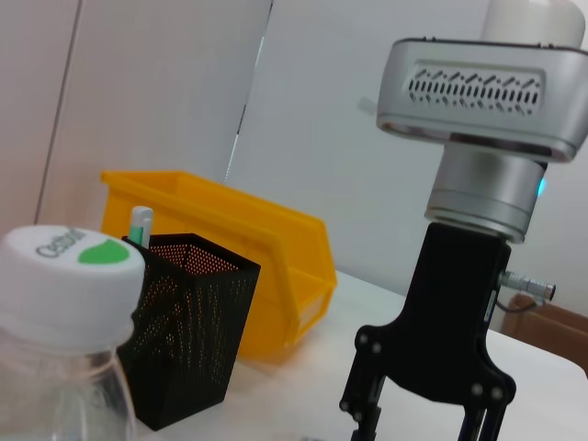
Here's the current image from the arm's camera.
What's the length of the vector from the spot at pixel [364, 116] to the yellow bin located at [258, 239]? Reply in plain English.
Straight-line distance, the spot at pixel [364, 116] to the yellow bin located at [258, 239]: 48.7 cm.
Next, the distance between the spot at pixel [118, 237] and the pen holder located at [188, 322]. Answer in a sentence.
Between the spot at pixel [118, 237] and the pen holder located at [188, 322], the distance is 19.7 cm.
Check: the pen holder located at [188, 322] nearer than 50 cm to camera? (Y/N)
Y
I'm trying to tell which is farther from the camera, the yellow bin located at [258, 239] or the green-and-white stick located at [141, 225]. Answer in a sentence.
Out of the yellow bin located at [258, 239] and the green-and-white stick located at [141, 225], the one further from the camera is the yellow bin.
Need to know if the spot at pixel [118, 237] is further from the camera than the spot at pixel [291, 95]. (Y/N)
N
Can you estimate how far the green-and-white stick located at [141, 225] is from the spot at pixel [21, 87]? Answer in a sentence.
The estimated distance from the green-and-white stick located at [141, 225] to the spot at pixel [21, 87] is 21.5 cm.
How far does the camera sit from the spot at pixel [555, 196]? Answer in a sentence.
Along the camera's viewing axis, the spot at pixel [555, 196] is 255.4 cm out.
Between the spot at pixel [281, 188] and the spot at pixel [555, 196], how far is it? Answer in a sentence.
From the spot at pixel [555, 196] to the spot at pixel [281, 188] it is 201.3 cm.
